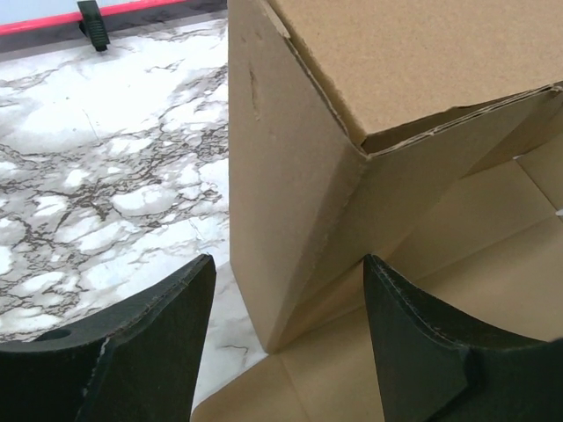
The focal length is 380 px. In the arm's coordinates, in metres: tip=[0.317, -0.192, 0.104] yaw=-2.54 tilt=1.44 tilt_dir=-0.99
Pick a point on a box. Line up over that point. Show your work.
Box: pixel (397, 94)
Where the gripper would land: (287, 263)
Offset right in the picture ~ 0.010 m
Offset up in the picture ~ -0.006 m, after correcting for the viewing angle (in raw pixels, the point is above the landing spot)
Picture right, in the arm's axes = (cos(yaw), sin(yaw)) = (cos(-2.54), sin(-2.54)) = (-0.824, -0.566)
Picture up, in the arm's axes = (-sin(yaw), cos(yaw)) = (0.566, -0.824)
Move = offset right * picture right + offset up * picture up = 0.010 * (-0.824, -0.566) + (-0.006) * (0.566, -0.824) = (-0.012, -0.001) m
Goal = tip + move = (0.317, -0.192) + (-0.012, -0.001) = (0.305, -0.193) m
Distance to move = sqrt((-0.012)**2 + (-0.001)**2) = 0.012 m
Lined up before the move (within 0.02 m)? 0.012 < 0.02, so yes
